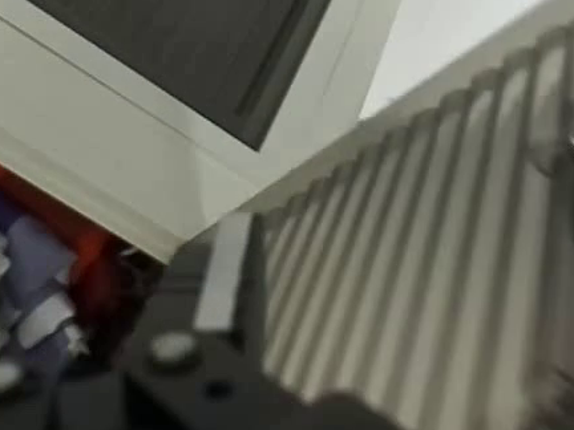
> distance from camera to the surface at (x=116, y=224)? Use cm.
35.8 centimetres.
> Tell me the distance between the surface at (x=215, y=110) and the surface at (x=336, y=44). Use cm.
9.2 centimetres.
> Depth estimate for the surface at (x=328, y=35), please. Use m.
0.472 metres.
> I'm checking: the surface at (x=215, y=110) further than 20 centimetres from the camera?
Yep.
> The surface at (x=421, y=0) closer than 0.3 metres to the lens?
Nope.
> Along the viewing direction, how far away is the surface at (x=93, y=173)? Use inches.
14.1 inches.
